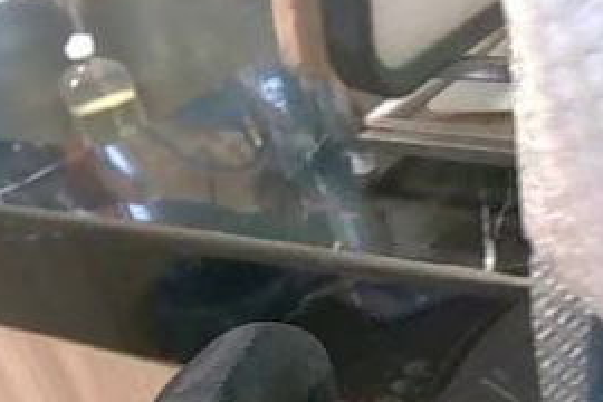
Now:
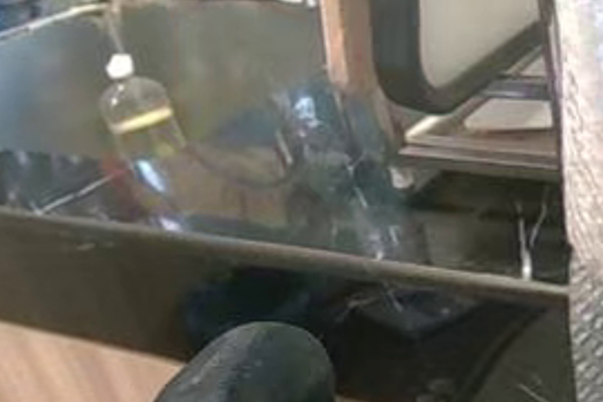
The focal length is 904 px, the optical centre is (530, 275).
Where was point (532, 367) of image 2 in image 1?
[495, 362]
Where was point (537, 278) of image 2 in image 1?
[499, 269]
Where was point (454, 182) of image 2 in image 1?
[416, 167]
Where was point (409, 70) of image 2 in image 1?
[362, 51]
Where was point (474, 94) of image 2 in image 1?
[434, 76]
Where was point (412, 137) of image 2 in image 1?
[372, 120]
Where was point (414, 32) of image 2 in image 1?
[365, 11]
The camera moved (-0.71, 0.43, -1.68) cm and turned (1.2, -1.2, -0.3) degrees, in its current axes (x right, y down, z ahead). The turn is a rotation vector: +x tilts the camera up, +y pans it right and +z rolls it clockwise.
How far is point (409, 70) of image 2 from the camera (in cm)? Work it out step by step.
Same point in image 1: (362, 51)
Lens distortion: small
Corrected for the turn = (362, 51) rotated by (-1.2, 1.2, 0.3) degrees = (383, 71)
Disparity in x = 383 - 409 = -26 px
Pixels from centre = 383 - 530 = -147 px
Depth = (focal length * move right - pixels from centre * move ahead) / disparity = (904 * (-0.71) - (-147) * (-1.68)) / (-26) = (-641.84 - 246.96) / (-26) = -888.8 / (-26) = 34.2 cm
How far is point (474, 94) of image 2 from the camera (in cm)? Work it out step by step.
Same point in image 1: (434, 76)
Lens distortion: small
Corrected for the turn = (434, 76) rotated by (-1.2, 1.2, 0.3) degrees = (454, 96)
Disparity in x = 454 - 474 = -20 px
Pixels from centre = 454 - 530 = -76 px
Depth = (focal length * move right - pixels from centre * move ahead) / disparity = (904 * (-0.71) - (-76) * (-1.68)) / (-20) = (-641.84 - 127.68) / (-20) = -769.52 / (-20) = 38.5 cm
